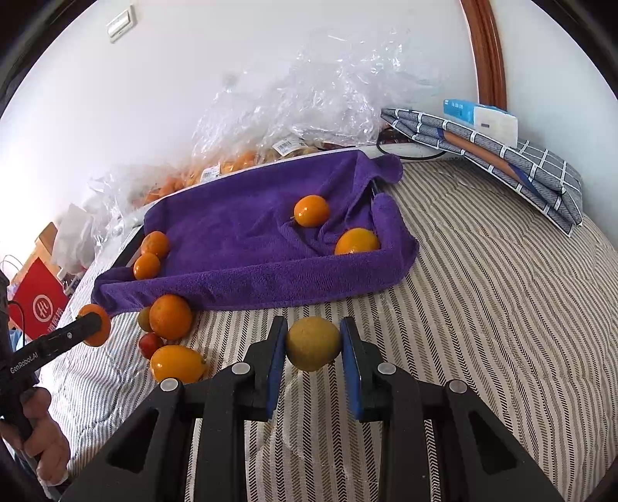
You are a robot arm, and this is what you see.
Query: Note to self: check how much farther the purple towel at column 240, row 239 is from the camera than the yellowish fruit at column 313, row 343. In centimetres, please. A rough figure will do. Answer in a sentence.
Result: Along the optical axis, the purple towel at column 240, row 239 is offset behind the yellowish fruit at column 313, row 343 by 14 cm.
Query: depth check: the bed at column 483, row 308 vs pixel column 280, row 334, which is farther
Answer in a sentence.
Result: Between the bed at column 483, row 308 and pixel column 280, row 334, the object deeper in the scene is the bed at column 483, row 308.
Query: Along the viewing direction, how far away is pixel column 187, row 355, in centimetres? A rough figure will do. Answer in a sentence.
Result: Pixel column 187, row 355 has a depth from the camera of 14 cm.
